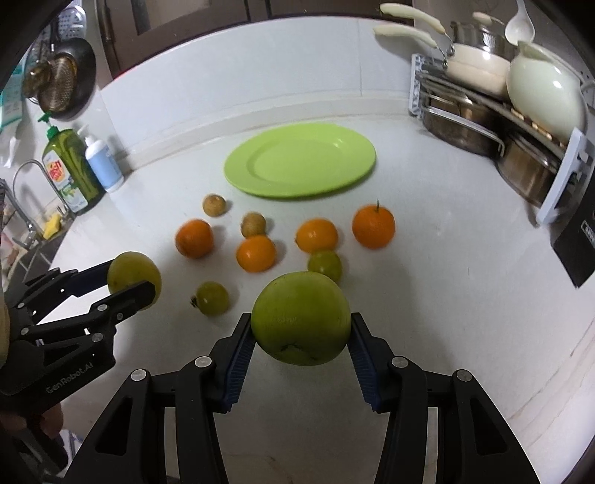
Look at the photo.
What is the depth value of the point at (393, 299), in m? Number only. 0.178
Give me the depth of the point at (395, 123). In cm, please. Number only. 40.9
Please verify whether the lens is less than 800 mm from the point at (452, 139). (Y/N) Y
